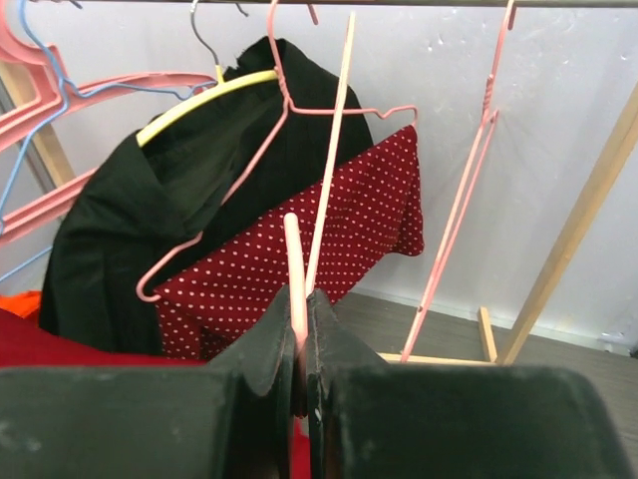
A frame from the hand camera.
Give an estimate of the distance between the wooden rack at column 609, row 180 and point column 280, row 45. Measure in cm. ~34.3 cm
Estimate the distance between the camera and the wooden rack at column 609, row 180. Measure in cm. ~42.2 cm
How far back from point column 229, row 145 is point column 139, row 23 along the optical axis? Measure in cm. ~22.1 cm
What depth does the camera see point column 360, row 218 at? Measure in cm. ~54.9 cm
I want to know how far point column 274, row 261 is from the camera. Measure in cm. ~45.2 cm
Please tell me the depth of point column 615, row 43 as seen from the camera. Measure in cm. ~48.8 cm
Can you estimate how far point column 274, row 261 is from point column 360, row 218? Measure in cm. ~14.8 cm
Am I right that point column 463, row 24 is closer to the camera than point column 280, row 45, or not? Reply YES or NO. NO
